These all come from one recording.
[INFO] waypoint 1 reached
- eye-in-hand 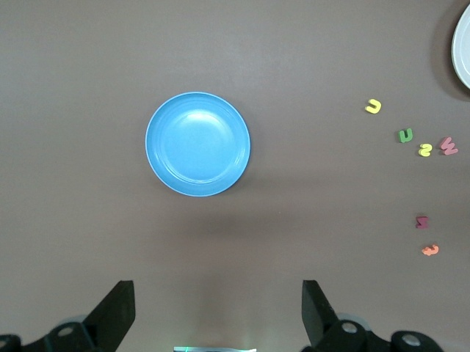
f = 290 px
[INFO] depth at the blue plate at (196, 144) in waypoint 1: 21.6 inches.
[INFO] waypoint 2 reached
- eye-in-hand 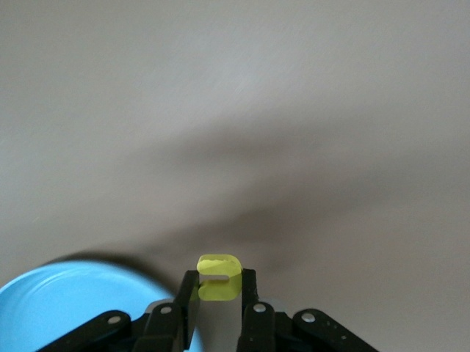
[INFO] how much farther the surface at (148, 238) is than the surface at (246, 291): 4.5 inches.
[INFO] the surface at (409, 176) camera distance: 9.3 inches.
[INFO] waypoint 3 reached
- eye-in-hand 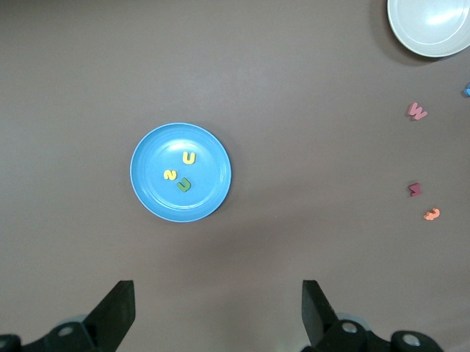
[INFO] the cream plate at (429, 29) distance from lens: 21.2 inches.
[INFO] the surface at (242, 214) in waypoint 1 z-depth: 23.1 inches.
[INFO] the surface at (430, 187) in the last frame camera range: 23.3 inches.
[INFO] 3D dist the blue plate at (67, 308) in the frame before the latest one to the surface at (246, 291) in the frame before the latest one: 8.3 inches.
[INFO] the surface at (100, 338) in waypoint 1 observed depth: 4.5 inches.
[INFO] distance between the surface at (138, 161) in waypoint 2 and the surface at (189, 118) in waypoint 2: 2.2 inches.
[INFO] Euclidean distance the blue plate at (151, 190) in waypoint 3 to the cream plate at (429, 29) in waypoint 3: 24.5 inches.
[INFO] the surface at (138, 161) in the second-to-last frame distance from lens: 9.2 inches.
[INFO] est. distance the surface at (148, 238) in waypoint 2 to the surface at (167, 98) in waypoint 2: 4.7 inches.
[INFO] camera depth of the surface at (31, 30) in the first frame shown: 20.3 inches.
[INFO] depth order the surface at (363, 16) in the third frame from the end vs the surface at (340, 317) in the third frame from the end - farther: The surface at (340, 317) in the third frame from the end.
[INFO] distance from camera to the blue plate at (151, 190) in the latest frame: 22.7 inches.
